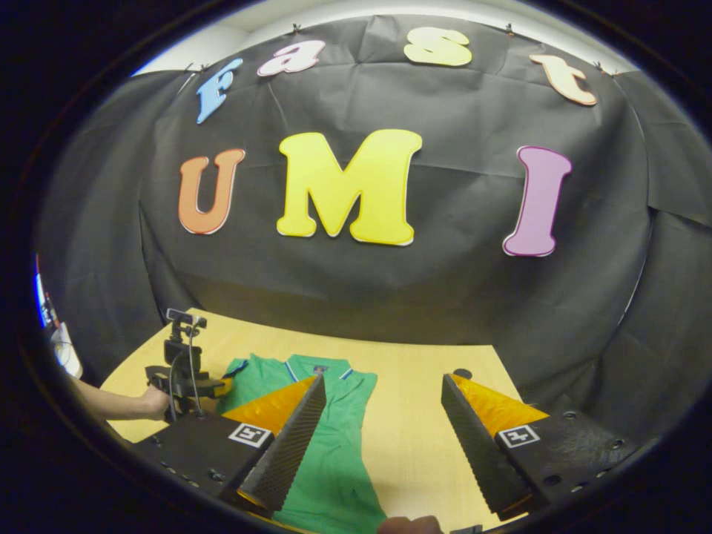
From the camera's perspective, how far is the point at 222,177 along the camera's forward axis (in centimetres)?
59.0

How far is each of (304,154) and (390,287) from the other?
0.45 m

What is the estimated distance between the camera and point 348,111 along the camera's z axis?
48.9 cm

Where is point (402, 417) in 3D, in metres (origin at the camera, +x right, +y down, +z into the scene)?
(0.090, 0.376, 0.414)

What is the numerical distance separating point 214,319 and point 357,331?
533 mm

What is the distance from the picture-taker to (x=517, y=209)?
44.4cm

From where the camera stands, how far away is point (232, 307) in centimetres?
72.6

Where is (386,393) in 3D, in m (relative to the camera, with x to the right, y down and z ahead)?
(0.065, 0.347, 0.495)

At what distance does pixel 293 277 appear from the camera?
0.64 meters

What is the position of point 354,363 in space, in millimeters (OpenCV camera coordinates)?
(-9, 301, 608)

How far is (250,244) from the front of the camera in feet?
2.09

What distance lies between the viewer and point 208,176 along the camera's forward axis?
0.59 m

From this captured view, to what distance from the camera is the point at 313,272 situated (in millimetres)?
623

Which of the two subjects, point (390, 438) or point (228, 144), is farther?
point (228, 144)

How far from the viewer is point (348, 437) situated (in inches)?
13.93

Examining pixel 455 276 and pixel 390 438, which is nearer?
pixel 390 438

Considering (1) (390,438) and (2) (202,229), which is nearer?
(1) (390,438)

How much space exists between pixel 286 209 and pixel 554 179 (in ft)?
2.26

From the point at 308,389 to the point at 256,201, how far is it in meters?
0.61

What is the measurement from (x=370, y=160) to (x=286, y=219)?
0.899 ft

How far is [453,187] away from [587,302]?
55.9 centimetres
